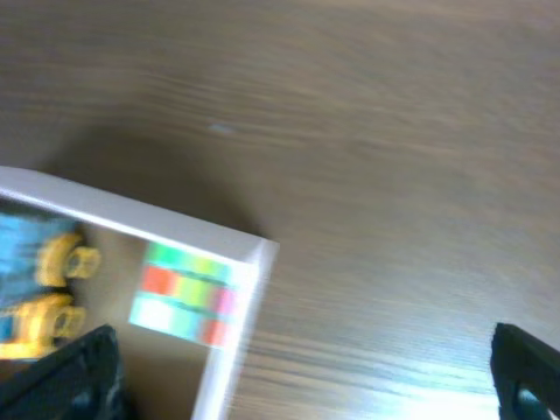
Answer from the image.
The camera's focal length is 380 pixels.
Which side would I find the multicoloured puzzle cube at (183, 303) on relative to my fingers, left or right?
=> left
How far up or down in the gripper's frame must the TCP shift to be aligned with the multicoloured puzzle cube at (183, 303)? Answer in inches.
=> 3 in down
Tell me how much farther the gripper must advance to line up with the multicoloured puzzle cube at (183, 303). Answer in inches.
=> ~4 in
